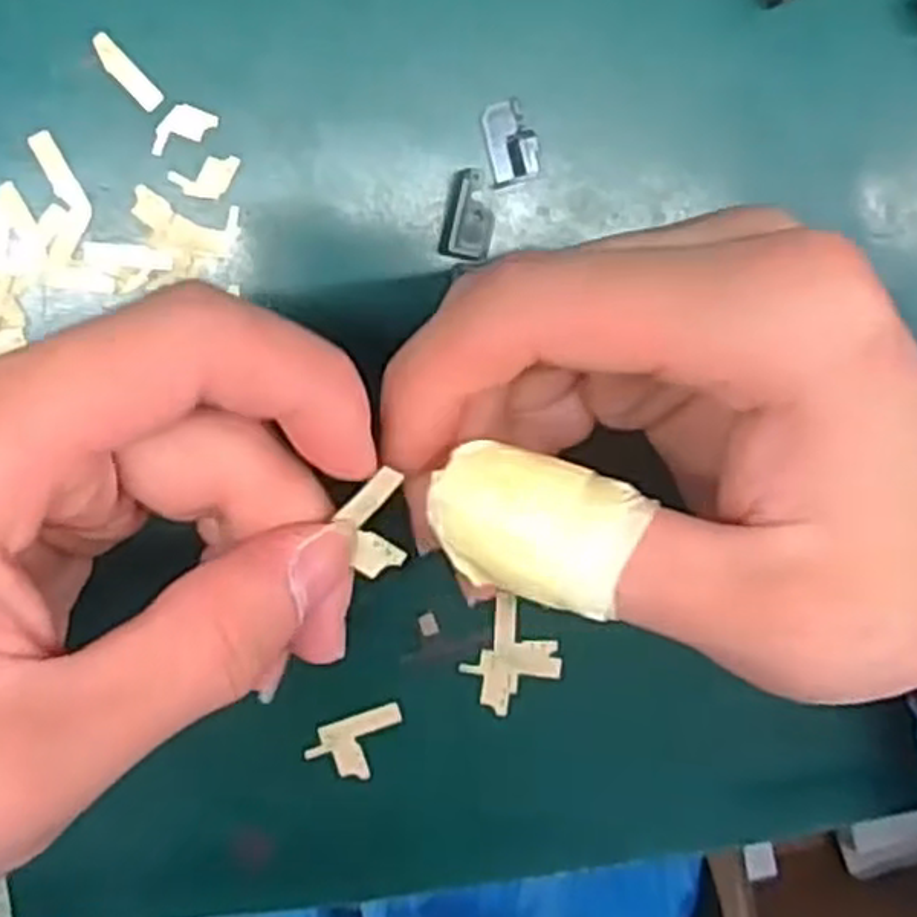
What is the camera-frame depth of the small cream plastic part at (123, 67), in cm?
25.0
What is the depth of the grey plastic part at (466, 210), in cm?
25.8
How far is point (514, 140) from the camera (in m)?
0.26
